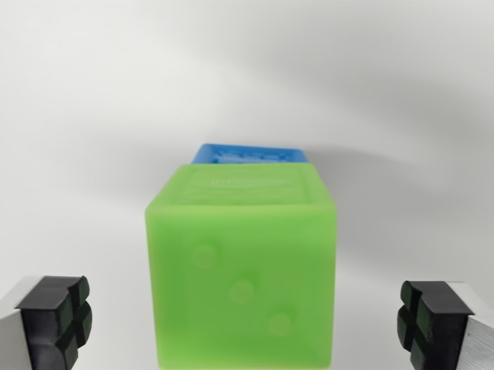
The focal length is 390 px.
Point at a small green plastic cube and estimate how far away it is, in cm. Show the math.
Pixel: (242, 234)
Endpoints: (150, 265), (334, 265)
Apparent size = 334 - 150 = 184 px
True size ≈ 5.3 cm
Distance = focal length × true size / apparent size = 390 × 5.3 / 184 = 11.2 cm
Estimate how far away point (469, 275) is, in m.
0.230
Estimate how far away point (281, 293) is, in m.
0.115
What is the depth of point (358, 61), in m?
0.195
